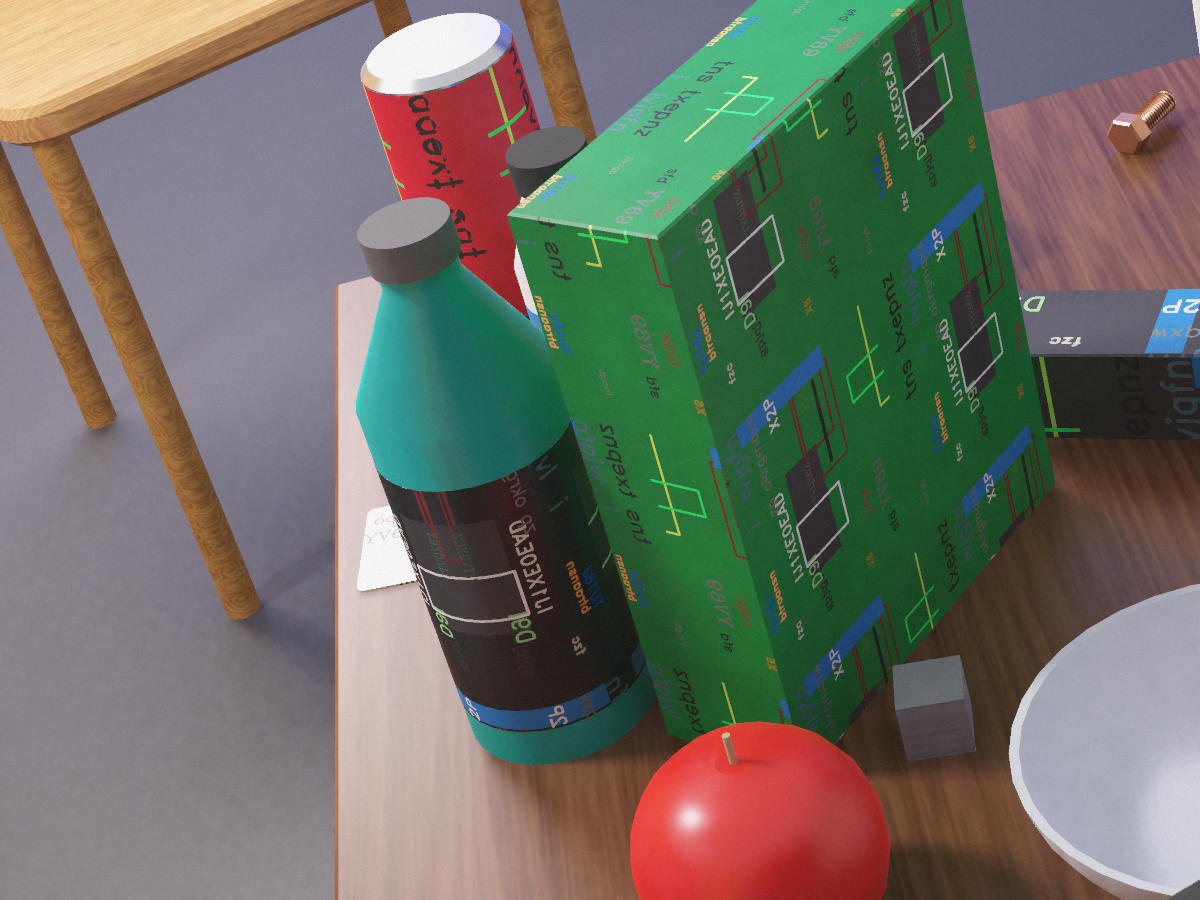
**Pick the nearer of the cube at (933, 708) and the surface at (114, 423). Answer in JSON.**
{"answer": "cube at (933, 708)"}

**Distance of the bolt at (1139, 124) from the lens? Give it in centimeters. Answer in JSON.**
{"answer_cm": 112.7}

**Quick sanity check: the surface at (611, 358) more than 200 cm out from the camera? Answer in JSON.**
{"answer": false}

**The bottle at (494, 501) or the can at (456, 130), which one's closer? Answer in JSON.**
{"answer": "bottle"}

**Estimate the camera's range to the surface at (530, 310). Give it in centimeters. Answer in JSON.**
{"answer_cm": 97.9}

